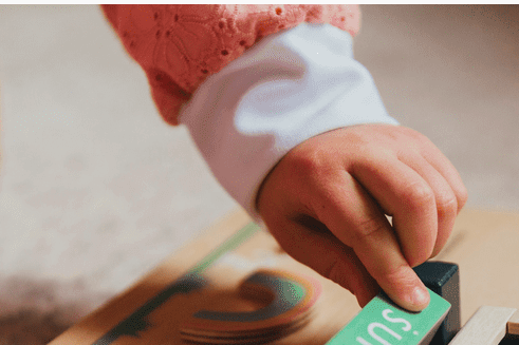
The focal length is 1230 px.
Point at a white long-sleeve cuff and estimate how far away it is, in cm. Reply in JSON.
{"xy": [279, 103], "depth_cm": 44.1}
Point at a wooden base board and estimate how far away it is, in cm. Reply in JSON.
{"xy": [153, 311], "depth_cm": 46.6}
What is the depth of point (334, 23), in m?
0.458
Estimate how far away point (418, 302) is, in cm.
39.8
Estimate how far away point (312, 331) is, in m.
0.450
